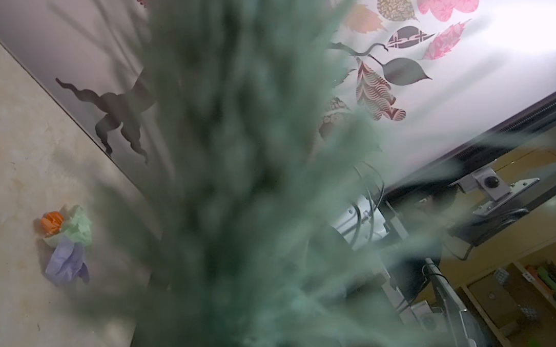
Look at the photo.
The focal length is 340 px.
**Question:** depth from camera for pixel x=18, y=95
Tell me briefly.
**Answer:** The depth is 50 centimetres.

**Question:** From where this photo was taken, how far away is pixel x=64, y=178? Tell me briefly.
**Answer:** Approximately 51 centimetres.

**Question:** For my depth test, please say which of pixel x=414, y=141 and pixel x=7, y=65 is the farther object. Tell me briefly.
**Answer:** Pixel x=414, y=141 lies farther out.

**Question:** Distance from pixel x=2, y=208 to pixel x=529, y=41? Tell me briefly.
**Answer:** It's about 90 centimetres.

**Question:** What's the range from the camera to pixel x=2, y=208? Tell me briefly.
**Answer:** I'd say 40 centimetres.

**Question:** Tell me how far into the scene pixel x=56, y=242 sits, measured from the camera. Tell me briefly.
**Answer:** Maybe 43 centimetres.

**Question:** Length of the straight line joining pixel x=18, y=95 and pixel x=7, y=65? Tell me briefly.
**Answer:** Approximately 6 centimetres.

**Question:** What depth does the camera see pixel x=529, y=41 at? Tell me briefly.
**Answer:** That's 70 centimetres.

